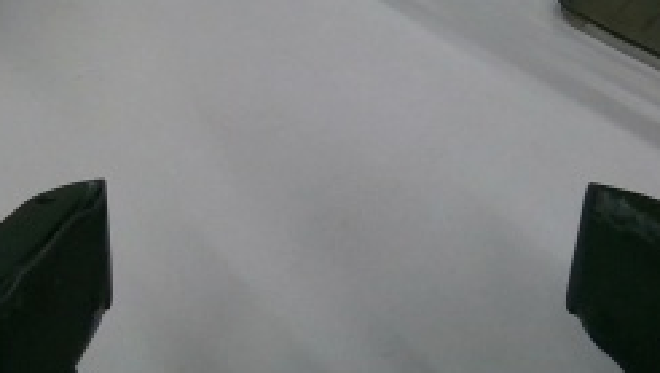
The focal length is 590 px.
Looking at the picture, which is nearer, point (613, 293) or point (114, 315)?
point (613, 293)

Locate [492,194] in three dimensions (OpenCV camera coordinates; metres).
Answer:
(0.043, 0.002, 0.159)

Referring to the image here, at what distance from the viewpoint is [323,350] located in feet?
0.433

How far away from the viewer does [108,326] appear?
0.134 metres

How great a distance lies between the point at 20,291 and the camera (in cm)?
6.2

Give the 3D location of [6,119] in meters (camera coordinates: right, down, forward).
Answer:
(-0.101, -0.021, 0.174)

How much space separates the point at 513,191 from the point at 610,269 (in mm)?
70

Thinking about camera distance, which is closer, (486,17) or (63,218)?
(63,218)

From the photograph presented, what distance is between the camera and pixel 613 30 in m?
0.195

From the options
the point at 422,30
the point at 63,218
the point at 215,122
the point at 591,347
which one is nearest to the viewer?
the point at 63,218

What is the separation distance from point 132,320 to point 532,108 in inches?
5.03

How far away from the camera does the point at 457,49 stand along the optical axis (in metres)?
0.195

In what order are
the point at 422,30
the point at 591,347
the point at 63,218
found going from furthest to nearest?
the point at 422,30
the point at 591,347
the point at 63,218

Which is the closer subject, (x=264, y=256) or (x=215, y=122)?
(x=264, y=256)

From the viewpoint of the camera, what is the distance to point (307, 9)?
0.208m

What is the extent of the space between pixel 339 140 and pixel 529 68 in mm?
68

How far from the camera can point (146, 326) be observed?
0.440 feet

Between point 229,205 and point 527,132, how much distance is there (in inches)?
3.46

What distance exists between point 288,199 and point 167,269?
0.036m

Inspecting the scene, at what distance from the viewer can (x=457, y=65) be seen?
0.624 ft

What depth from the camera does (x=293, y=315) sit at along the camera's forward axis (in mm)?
137

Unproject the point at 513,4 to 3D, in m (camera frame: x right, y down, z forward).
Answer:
(0.064, -0.065, 0.210)
